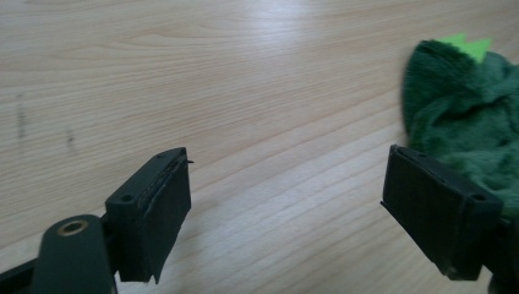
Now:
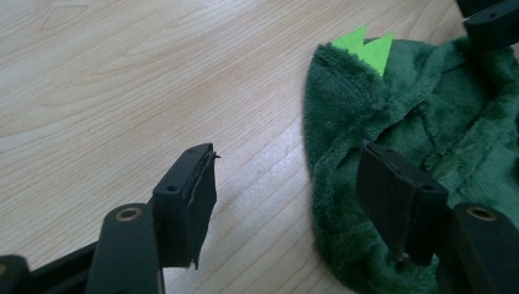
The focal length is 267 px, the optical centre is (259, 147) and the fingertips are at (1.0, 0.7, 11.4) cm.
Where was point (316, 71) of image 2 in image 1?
[419, 56]
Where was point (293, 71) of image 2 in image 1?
[390, 57]
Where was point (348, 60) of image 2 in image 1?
[451, 49]
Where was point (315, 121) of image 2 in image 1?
[415, 89]
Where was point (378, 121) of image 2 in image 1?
[472, 95]
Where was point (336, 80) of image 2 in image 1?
[437, 62]
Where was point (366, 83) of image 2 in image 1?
[466, 65]
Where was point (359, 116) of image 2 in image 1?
[453, 92]
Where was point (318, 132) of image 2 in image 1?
[418, 96]
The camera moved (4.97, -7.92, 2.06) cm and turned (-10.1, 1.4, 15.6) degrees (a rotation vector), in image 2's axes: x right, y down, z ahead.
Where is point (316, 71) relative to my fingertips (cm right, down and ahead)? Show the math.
In image 1: (419, 56)
Lens distortion: small
With the camera's turn undone = (419, 56) rotated by (10.1, -1.4, -15.6) degrees = (386, -42)
Parallax in y = -42 - 71 = -113 px
Pixels from centre = -42 - 147 = -189 px
Depth = (focal length * move down - pixels from centre * move ahead) / parallax = (267 * (-7.92) - (-189) * 2.06) / (-113) = (-2114.64 - (-389.34)) / (-113) = -1725.3 / (-113) = 15.3 cm
Right of the camera = (x - centre x) * depth / focal length = (316 - 259) * 15.3 / 267 = 3.3 cm
Down from the camera = (y - centre y) * depth / focal length = (71 - 147) * 15.3 / 267 = -4.4 cm
Offset = (right, down, depth) - fingertips = (3.3, -4.4, 15.3) - (1.0, 0.7, 11.4) = (2.3, -5.1, 3.9) cm
Between the fingers? no
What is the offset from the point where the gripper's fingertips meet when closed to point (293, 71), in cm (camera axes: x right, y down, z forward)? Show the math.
In image 1: (390, 57)
Lens distortion: small
With the camera's turn undone = (390, 57) rotated by (10.1, -1.4, -15.6) degrees = (356, -32)
Parallax in y = -32 - 71 = -103 px
Pixels from centre = -32 - 147 = -179 px
Depth = (focal length * move down - pixels from centre * move ahead) / parallax = (267 * (-7.92) - (-179) * 2.06) / (-103) = (-2114.64 - (-368.74)) / (-103) = -1745.9 / (-103) = 17.0 cm
Right of the camera = (x - centre x) * depth / focal length = (293 - 259) * 17.0 / 267 = 2.2 cm
Down from the camera = (y - centre y) * depth / focal length = (71 - 147) * 17.0 / 267 = -4.8 cm
Offset = (right, down, depth) - fingertips = (2.2, -4.8, 17.0) - (1.0, 0.7, 11.4) = (1.2, -5.5, 5.6) cm
Between the fingers? no
